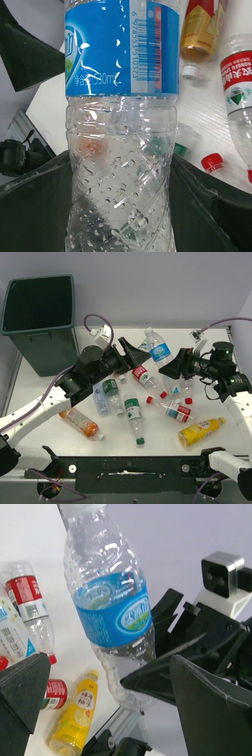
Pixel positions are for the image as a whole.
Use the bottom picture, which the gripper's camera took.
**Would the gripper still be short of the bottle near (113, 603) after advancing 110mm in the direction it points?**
no

